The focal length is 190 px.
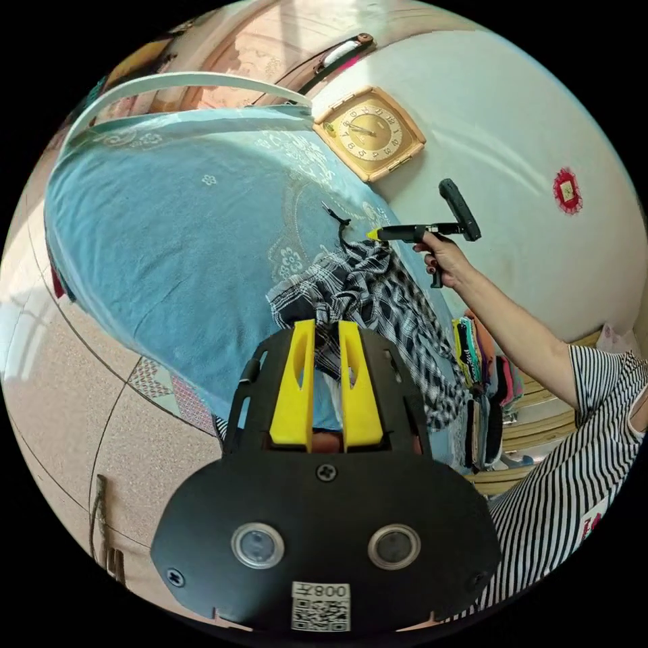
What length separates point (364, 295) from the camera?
423 mm
